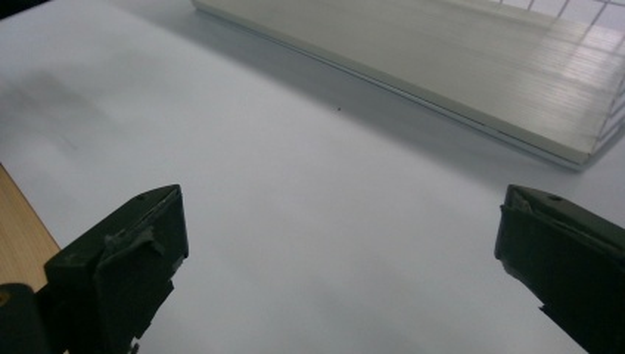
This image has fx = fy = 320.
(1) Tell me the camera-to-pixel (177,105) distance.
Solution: 10.7 in.
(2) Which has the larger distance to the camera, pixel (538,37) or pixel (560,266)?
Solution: Pixel (538,37).
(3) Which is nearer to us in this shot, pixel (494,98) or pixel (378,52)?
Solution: Pixel (494,98).
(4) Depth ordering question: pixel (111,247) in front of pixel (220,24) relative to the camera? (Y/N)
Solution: Y.
